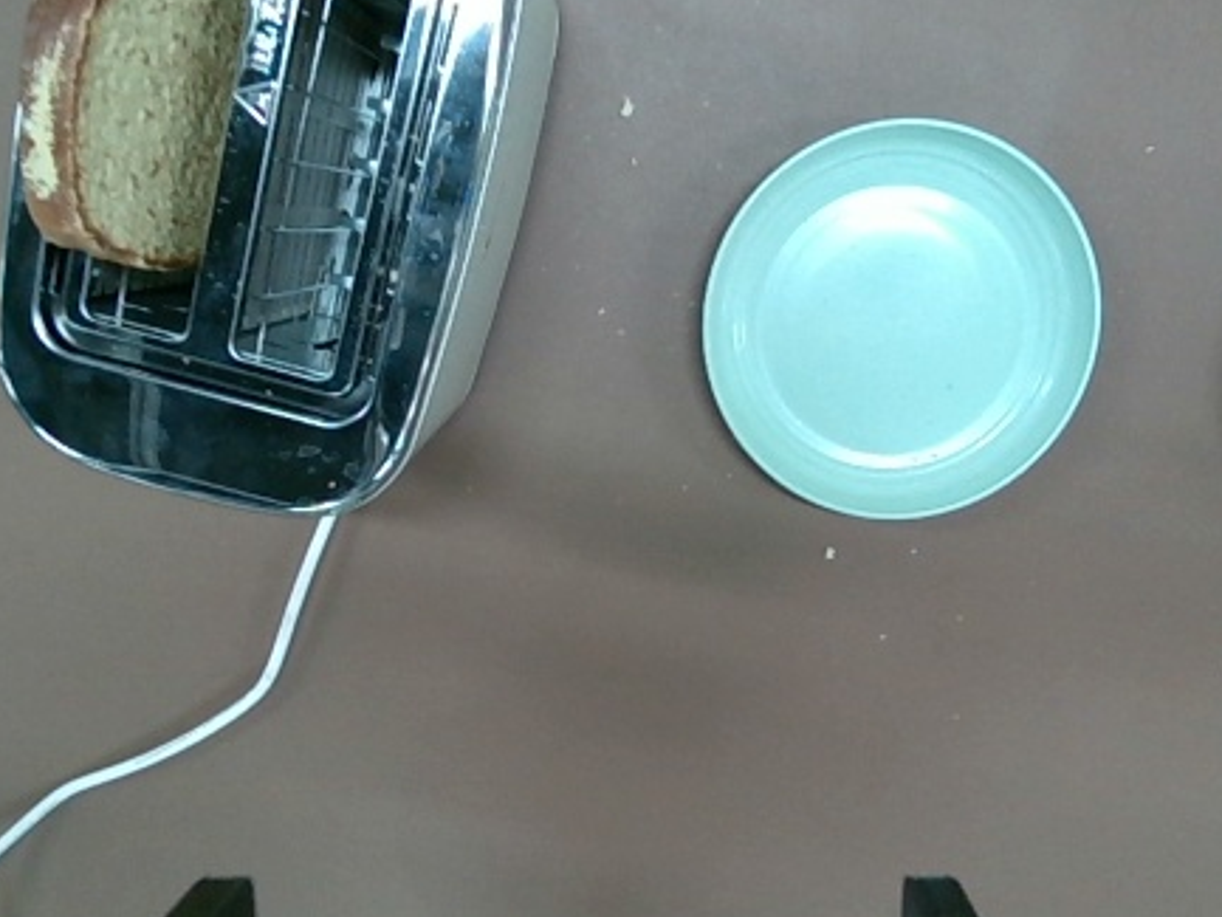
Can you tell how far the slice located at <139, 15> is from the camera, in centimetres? approx. 33.1 cm
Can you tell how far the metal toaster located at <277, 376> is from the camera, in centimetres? approx. 38.6 cm
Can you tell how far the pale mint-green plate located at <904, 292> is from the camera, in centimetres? approx. 56.0 cm
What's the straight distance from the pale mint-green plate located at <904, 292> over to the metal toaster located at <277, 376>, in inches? approx. 12.6 in
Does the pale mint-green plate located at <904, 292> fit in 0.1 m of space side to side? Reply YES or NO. NO
